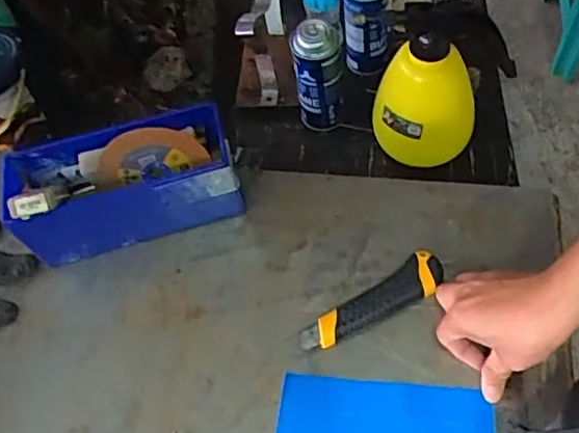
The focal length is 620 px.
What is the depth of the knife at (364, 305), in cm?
59.7
